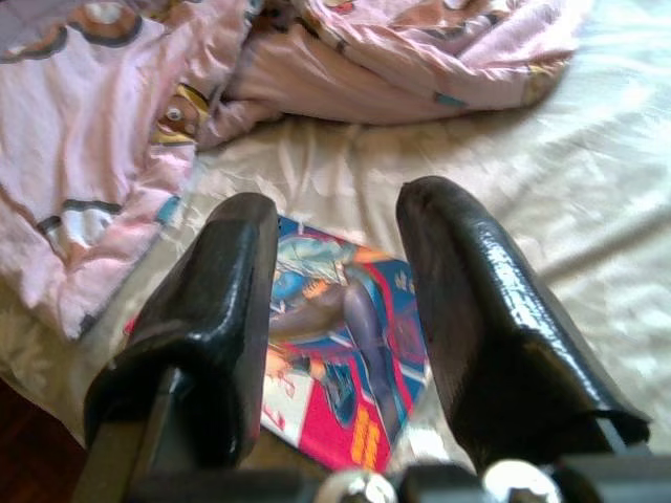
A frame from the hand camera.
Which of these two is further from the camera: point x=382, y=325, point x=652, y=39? Point x=652, y=39.
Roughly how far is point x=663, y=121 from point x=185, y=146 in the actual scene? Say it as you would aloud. Forty-eight centimetres.
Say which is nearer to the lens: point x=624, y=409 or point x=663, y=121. Point x=624, y=409.
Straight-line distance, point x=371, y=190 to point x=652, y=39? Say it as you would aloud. Forty-two centimetres.
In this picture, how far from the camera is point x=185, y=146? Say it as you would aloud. Forty-two centimetres.
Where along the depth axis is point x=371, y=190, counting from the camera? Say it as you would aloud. Thirty-nine centimetres.
